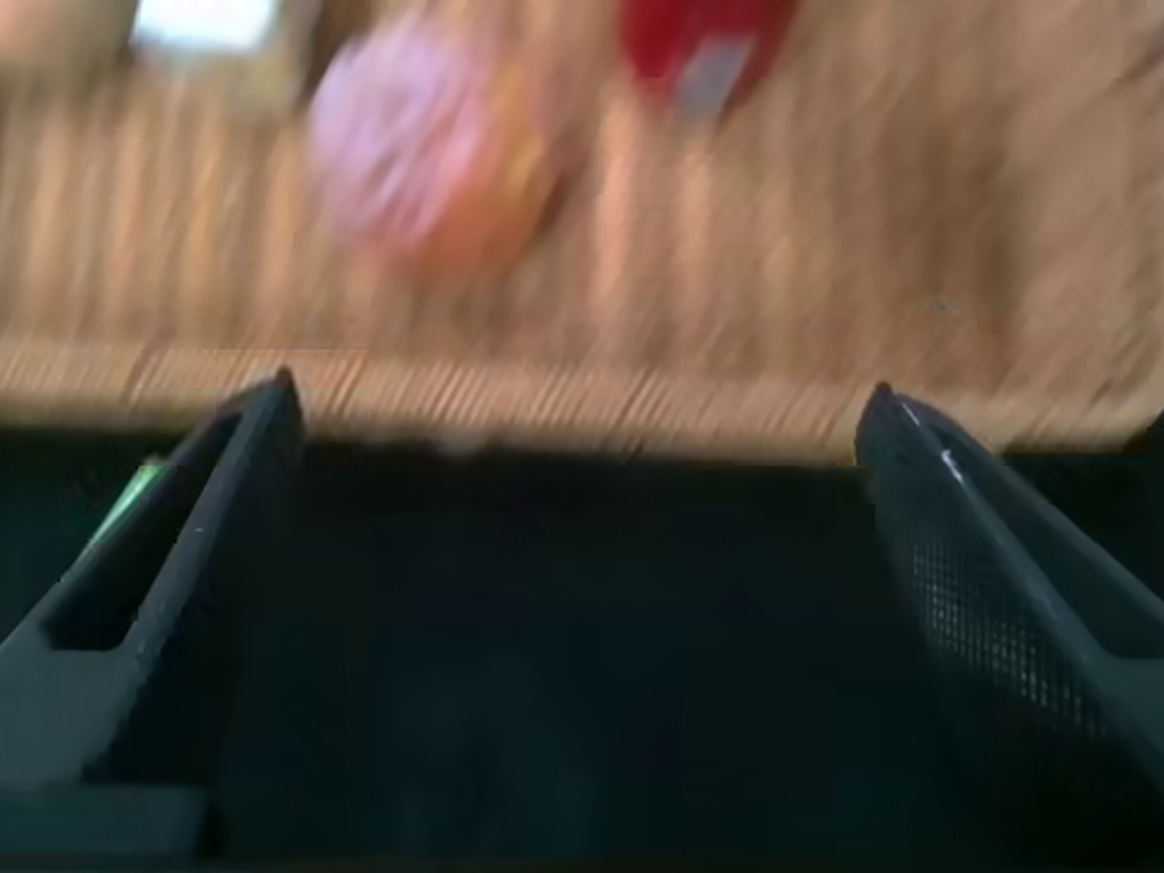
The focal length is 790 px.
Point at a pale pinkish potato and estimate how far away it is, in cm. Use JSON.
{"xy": [432, 132], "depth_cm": 21.5}
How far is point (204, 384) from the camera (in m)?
0.205
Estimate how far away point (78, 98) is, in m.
0.289
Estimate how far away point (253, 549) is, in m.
0.107
